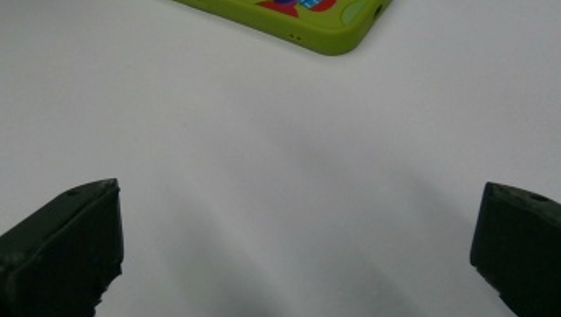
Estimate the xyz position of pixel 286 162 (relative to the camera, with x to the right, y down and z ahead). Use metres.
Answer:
(0.002, 0.002, 0.152)

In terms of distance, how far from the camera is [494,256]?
0.082 metres

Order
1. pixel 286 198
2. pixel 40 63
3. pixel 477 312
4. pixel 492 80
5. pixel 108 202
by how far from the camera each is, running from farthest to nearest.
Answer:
pixel 40 63 → pixel 492 80 → pixel 286 198 → pixel 477 312 → pixel 108 202

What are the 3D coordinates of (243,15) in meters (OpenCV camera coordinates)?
(-0.021, -0.079, 0.199)

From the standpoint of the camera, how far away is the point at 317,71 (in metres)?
0.181

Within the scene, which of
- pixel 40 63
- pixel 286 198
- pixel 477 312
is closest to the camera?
pixel 477 312

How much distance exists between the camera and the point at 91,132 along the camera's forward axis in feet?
0.547

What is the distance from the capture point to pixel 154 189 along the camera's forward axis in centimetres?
14.8

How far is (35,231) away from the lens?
0.061 m

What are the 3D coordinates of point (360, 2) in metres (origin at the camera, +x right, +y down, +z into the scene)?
(0.042, -0.082, 0.192)

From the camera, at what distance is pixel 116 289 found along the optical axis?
0.413 ft

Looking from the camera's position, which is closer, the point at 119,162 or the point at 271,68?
the point at 119,162

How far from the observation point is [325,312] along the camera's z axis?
0.119m

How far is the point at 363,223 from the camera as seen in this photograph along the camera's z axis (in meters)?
0.136

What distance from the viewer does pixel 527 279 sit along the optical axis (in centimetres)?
7.5

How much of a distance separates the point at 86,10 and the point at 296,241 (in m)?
0.200

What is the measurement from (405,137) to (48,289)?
138mm

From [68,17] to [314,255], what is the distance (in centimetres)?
21.1

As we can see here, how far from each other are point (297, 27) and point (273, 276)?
0.409ft

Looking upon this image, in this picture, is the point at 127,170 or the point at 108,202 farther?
the point at 127,170

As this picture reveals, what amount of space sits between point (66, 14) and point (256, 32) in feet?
0.413

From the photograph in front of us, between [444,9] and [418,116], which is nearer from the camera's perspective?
[418,116]

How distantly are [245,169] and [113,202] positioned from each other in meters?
0.077
